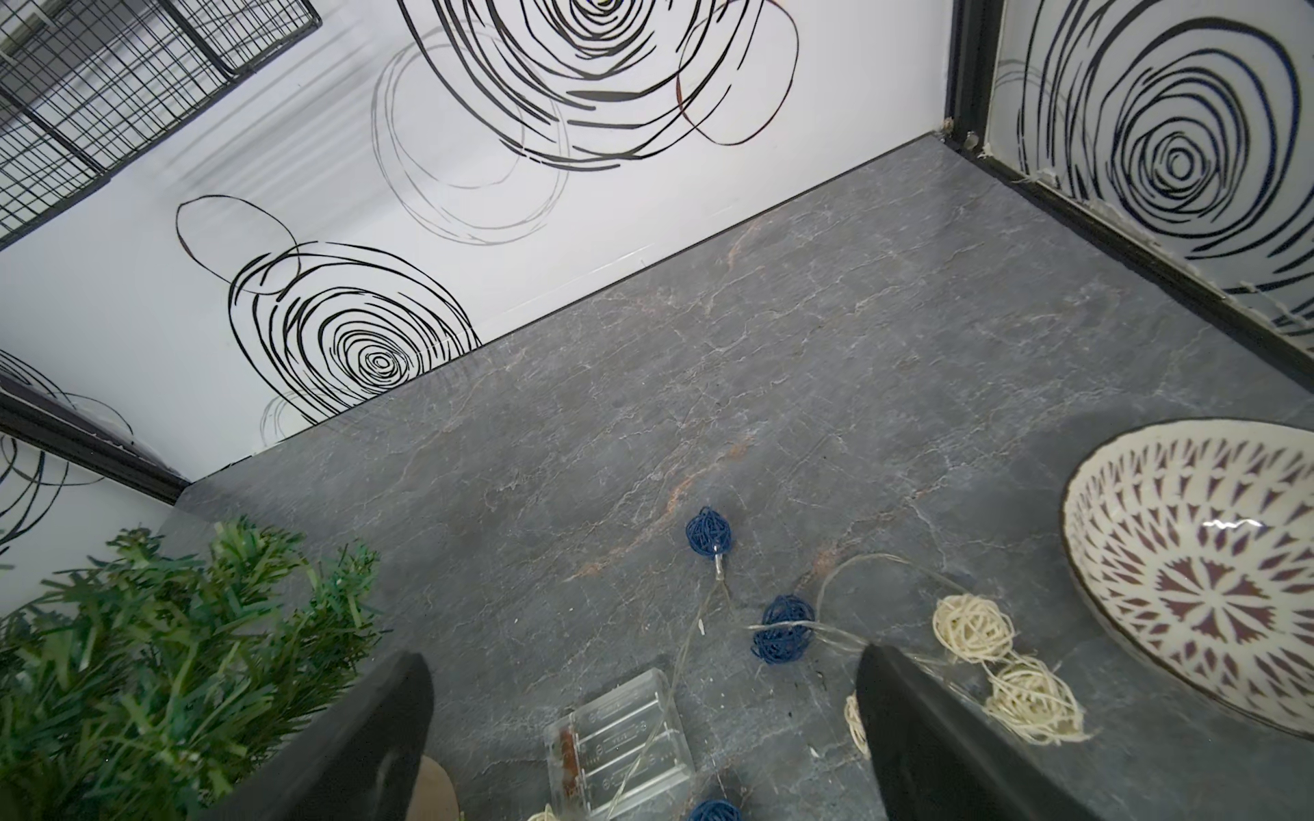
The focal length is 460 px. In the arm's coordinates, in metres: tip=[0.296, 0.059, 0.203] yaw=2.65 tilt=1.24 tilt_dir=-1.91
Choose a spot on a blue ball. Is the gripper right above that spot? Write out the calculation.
Blue ball: at (777, 645)
Where the gripper would land: (807, 780)
Gap right in the picture ≈ -0.001 m
Gap up in the picture ≈ 0.055 m
Picture right, in the arm's axes = (cos(yaw), sin(yaw)) = (cos(2.65), sin(2.65)) = (-0.882, 0.472)
Picture up, in the arm's axes = (-sin(yaw), cos(yaw)) = (-0.472, -0.882)
Move = gap right · picture right + gap up · picture up = -0.001 · (-0.882, 0.472) + 0.055 · (-0.472, -0.882) = (-0.025, -0.049) m
Target = tip + move = (0.296, 0.059) + (-0.025, -0.049) = (0.271, 0.010) m
Length of the move = √((-0.025)² + (-0.049)²) = 0.055 m
Lined up (within 0.02 m)? 0.055 ≥ 0.02, so no
